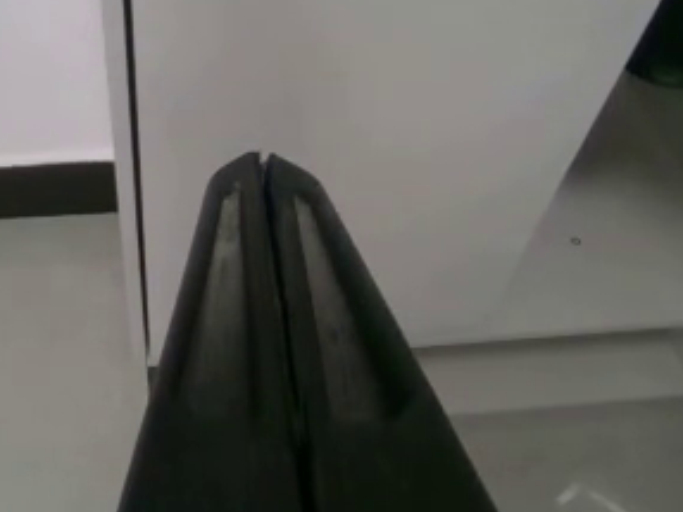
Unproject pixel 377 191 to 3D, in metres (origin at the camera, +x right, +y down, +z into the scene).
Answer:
(0.016, -0.032, 0.392)

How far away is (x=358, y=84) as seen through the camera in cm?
33.3

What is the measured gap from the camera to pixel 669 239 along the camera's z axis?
0.620 meters

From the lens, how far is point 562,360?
69.1 centimetres

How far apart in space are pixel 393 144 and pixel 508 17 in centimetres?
7.6

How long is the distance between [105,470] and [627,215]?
1.434 ft

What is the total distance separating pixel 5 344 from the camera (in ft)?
1.962

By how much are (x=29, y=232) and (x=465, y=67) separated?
461 mm

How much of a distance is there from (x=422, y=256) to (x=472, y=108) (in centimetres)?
10.8

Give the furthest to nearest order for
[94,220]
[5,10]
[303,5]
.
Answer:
[94,220] → [5,10] → [303,5]

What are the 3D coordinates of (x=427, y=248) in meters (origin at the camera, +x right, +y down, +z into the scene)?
(0.044, -0.004, 0.441)

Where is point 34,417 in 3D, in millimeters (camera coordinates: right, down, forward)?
(-238, 127, 573)

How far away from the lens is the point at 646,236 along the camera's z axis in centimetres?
61.8

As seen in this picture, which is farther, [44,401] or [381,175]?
[44,401]

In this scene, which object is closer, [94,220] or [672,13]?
[672,13]

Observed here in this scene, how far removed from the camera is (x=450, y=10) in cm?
31.5

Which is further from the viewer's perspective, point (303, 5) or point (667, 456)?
point (667, 456)

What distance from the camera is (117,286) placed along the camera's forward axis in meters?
0.647

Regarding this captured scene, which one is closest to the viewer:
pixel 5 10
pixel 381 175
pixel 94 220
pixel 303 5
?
pixel 303 5

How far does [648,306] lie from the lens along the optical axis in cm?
58.4

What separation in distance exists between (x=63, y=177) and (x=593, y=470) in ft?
1.626

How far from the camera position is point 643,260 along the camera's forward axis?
0.606m

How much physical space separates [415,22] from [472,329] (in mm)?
263
